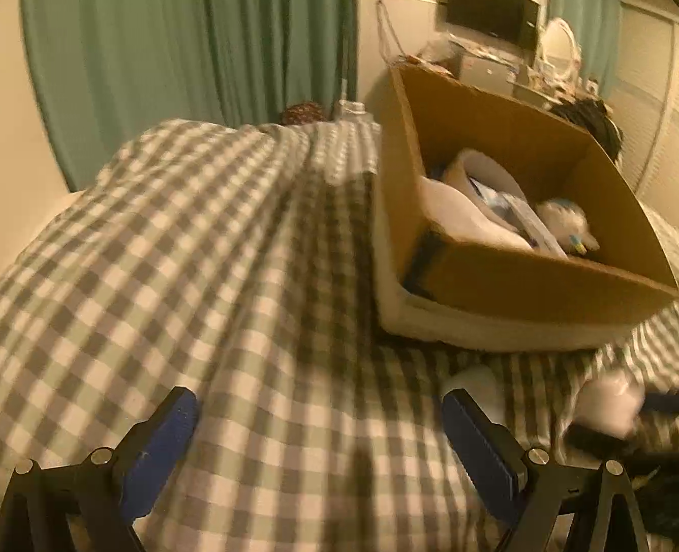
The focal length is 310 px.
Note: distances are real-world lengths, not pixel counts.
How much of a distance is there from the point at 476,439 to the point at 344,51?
7.161ft

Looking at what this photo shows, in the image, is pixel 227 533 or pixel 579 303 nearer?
pixel 227 533

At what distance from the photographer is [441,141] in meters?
0.257

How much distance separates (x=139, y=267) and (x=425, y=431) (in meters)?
0.171

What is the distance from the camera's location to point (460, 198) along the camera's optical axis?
0.196 metres

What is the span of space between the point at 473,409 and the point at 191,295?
5.40 inches

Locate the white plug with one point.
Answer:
(607, 407)

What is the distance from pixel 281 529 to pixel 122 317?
109 mm

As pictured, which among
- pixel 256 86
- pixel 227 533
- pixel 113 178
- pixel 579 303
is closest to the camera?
pixel 227 533

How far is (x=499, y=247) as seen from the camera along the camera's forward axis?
10.9 centimetres

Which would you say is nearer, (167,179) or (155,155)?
(167,179)

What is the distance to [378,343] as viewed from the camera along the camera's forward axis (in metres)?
0.188

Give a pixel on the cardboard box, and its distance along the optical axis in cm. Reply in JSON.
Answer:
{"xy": [524, 281], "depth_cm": 12.4}

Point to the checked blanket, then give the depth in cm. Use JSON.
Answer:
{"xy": [168, 271], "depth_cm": 14.1}

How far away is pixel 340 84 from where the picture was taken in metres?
1.815

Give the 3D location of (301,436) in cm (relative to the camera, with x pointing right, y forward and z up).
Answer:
(-1.5, 11.8, -6.7)

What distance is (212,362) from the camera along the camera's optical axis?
133 mm

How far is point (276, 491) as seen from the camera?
9.4 cm

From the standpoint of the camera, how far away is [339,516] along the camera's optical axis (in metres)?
0.102

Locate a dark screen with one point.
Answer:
(489,4)

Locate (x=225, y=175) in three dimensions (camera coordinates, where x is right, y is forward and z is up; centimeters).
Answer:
(-8.0, 20.7, 7.3)
